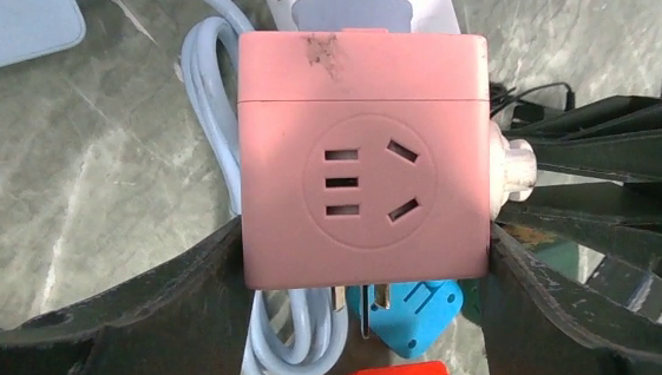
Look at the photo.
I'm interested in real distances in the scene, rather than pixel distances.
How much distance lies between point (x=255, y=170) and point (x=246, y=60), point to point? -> 0.025 metres
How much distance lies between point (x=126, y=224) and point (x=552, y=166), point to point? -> 0.180 metres
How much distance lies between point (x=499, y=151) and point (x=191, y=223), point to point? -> 0.163 metres
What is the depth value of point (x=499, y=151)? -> 0.128 metres
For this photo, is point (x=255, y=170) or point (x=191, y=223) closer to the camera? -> Point (x=255, y=170)
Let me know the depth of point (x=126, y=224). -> 0.235 metres
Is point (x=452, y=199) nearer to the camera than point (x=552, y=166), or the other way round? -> Point (x=452, y=199)
